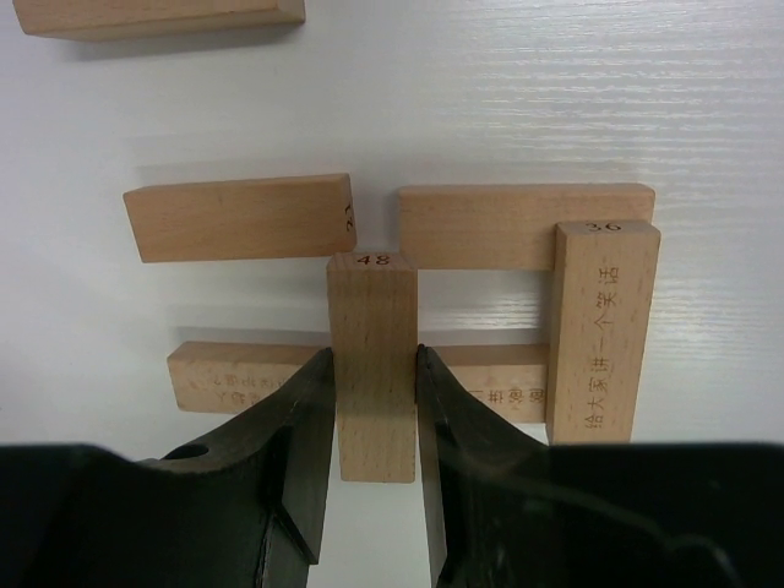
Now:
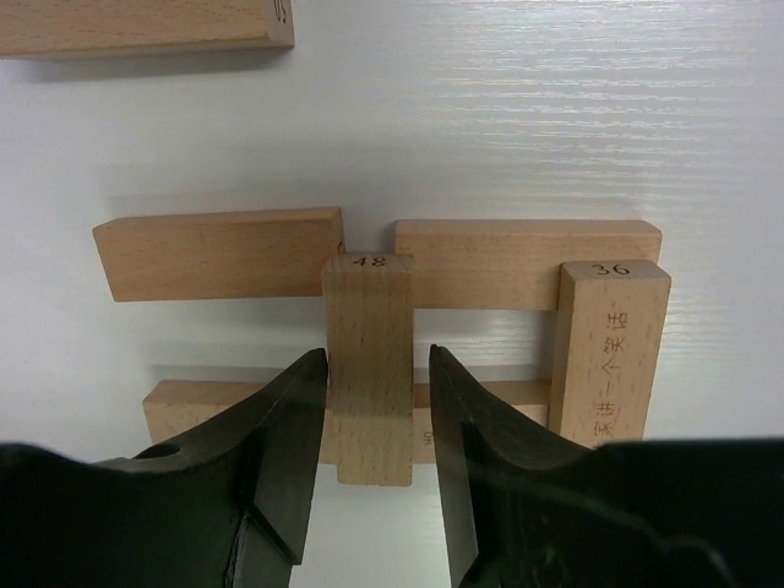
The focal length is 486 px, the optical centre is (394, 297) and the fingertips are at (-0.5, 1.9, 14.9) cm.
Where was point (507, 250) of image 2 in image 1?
[504, 211]
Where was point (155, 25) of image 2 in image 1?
[178, 1]
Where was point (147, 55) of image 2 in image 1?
[173, 33]
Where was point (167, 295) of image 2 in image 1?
[189, 256]
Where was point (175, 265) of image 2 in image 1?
[196, 226]
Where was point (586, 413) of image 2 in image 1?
[580, 369]
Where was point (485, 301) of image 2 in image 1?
[484, 262]
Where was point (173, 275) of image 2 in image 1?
[194, 236]
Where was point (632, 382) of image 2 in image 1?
[625, 338]
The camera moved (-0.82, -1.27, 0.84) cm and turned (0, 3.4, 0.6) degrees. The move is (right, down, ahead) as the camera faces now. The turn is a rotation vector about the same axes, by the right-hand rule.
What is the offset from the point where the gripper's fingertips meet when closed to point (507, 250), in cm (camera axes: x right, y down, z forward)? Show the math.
Match in image 1: (504, 211)
Lens distortion: small
Without the rotation = (504, 211) rotated by (0, -3.4, -0.6) degrees = (473, 211)
Disparity in y = 211 - 250 = -39 px
Pixels from centre = 211 - 297 = -86 px
Depth = (focal length * move down - pixels from centre * move ahead) / disparity = (486 * (-1.27) - (-86) * 0.84) / (-39) = (-617.22 - (-72.24)) / (-39) = -544.98 / (-39) = 14.0 cm
Right of the camera = (x - centre x) * depth / focal length = (507 - 394) * 14.0 / 486 = 3.3 cm
Down from the camera = (y - centre y) * depth / focal length = (250 - 297) * 14.0 / 486 = -1.4 cm
Offset = (right, down, depth) - fingertips = (3.3, -1.4, 14.0) - (-0.5, 1.9, 14.9) = (3.8, -3.3, -0.9) cm
Would the fingertips close on that exact spot? no
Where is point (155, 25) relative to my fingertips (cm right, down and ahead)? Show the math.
Match in image 1: (178, 1)
Lens distortion: small
Without the rotation = (178, 1) rotated by (0, -3.4, -0.6) degrees = (139, -5)
Disparity in y = -5 - 25 = -30 px
Pixels from centre = -5 - 297 = -302 px
Depth = (focal length * move down - pixels from centre * move ahead) / disparity = (486 * (-1.27) - (-302) * 0.84) / (-30) = (-617.22 - (-253.68)) / (-30) = -363.54 / (-30) = 12.1 cm
Right of the camera = (x - centre x) * depth / focal length = (155 - 394) * 12.1 / 486 = -6.0 cm
Down from the camera = (y - centre y) * depth / focal length = (25 - 297) * 12.1 / 486 = -6.8 cm
Offset = (right, down, depth) - fingertips = (-6.0, -6.8, 12.1) - (-0.5, 1.9, 14.9) = (-5.5, -8.7, -2.8) cm
Would the fingertips close on that exact spot? no
